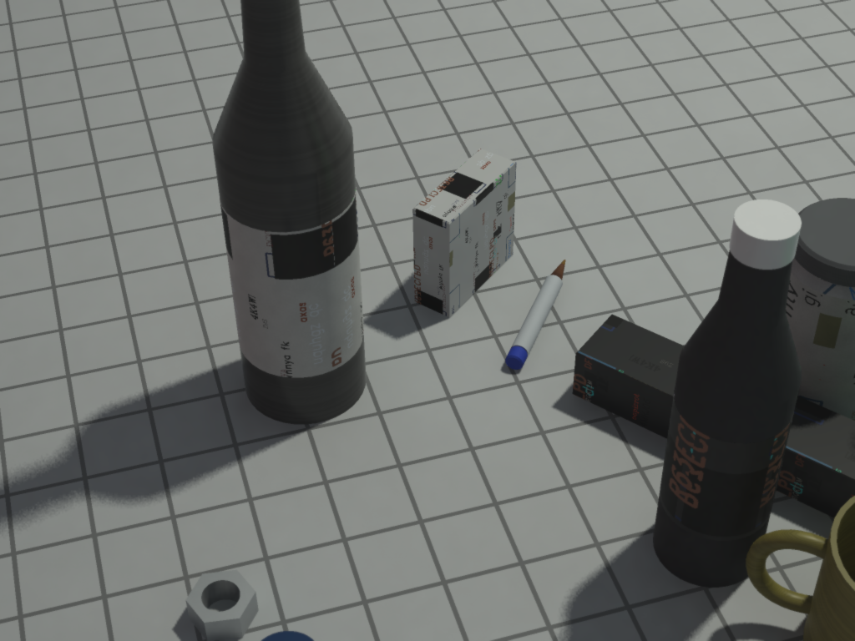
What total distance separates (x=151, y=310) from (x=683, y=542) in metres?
0.391

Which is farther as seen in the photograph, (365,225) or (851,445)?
(365,225)

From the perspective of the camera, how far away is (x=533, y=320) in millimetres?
932

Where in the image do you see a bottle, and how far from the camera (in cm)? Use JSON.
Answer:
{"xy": [732, 407], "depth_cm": 69.6}

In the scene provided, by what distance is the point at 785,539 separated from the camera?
0.724 m

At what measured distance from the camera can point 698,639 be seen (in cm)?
76.3

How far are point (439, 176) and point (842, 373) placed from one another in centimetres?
35.5

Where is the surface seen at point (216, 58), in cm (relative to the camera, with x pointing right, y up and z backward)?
(-17.3, 21.6, -119.1)

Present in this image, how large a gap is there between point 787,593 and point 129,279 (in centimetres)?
48.4

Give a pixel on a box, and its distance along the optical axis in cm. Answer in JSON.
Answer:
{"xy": [463, 231], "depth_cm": 92.0}

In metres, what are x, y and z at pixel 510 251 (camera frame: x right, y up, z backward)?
(0.057, 0.047, -0.993)

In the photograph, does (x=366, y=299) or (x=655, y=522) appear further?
(x=366, y=299)

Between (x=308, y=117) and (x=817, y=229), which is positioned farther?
(x=817, y=229)

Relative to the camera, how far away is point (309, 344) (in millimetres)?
838

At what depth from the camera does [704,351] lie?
2.290 feet

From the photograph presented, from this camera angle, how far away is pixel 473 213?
92.1 cm

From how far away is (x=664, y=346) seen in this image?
0.877 m

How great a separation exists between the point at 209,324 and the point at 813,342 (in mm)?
384

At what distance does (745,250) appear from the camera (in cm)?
65.4
